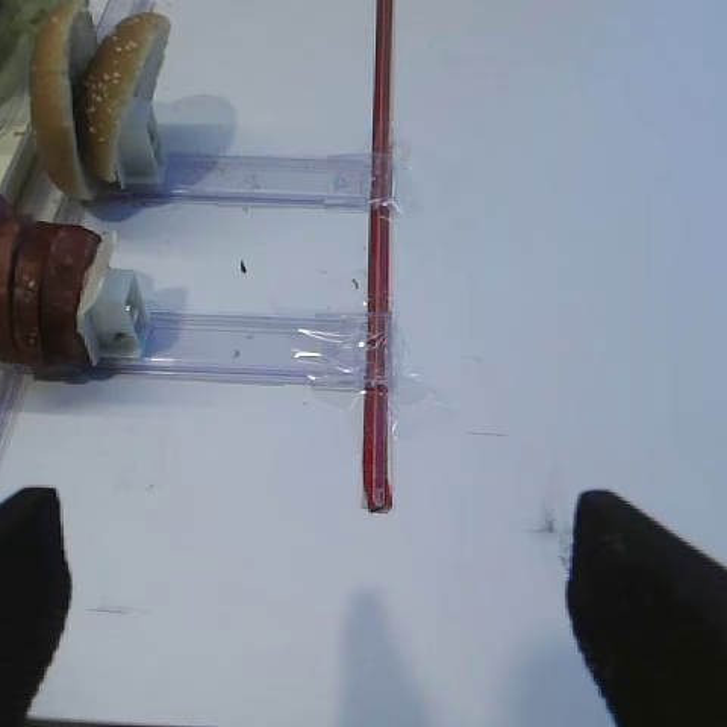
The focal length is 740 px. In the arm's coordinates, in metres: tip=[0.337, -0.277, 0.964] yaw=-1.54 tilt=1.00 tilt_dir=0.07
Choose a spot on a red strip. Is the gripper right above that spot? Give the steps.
Red strip: pixel (380, 227)
Going straight down, the gripper lands at: (340, 714)
Gap right in the picture: about 0.024 m
Gap up in the picture: about 0.222 m
Picture right, in the arm's axes = (cos(yaw), sin(yaw)) = (cos(-1.54), sin(-1.54)) = (0.031, -1.000)
Picture up, in the arm's axes = (-sin(yaw), cos(yaw)) = (1.000, 0.031)
Move = gap right * picture right + gap up * picture up = 0.024 * (0.031, -1.000) + 0.222 * (1.000, 0.031) = (0.223, -0.017) m
New position = tip + move = (0.337, -0.277) + (0.223, -0.017) = (0.560, -0.294) m
Length of the move = sqrt(0.223^2 + (-0.017)^2) = 0.224 m
Lined up (within 0.02 m)? 0.224 >= 0.02, so no
